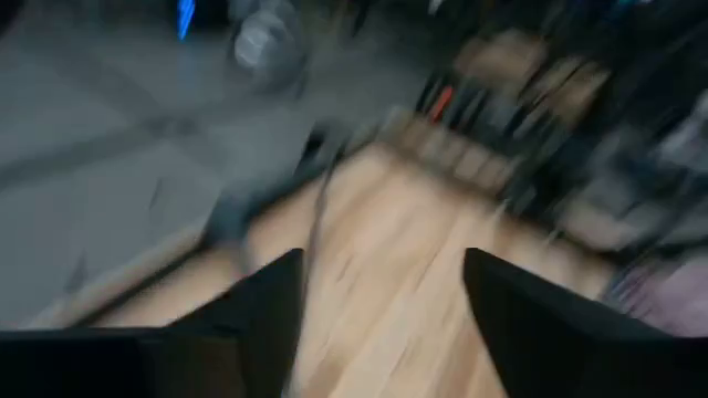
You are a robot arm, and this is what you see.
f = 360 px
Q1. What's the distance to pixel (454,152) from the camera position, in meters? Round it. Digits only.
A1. 0.76

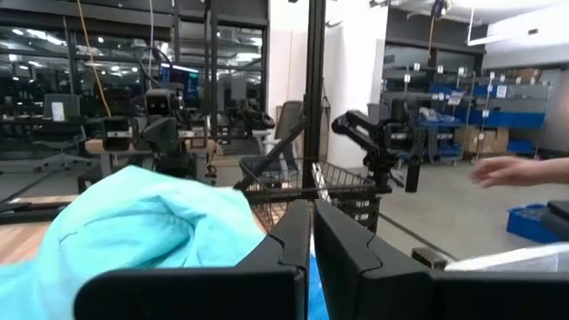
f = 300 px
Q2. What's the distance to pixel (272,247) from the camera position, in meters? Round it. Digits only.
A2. 0.07

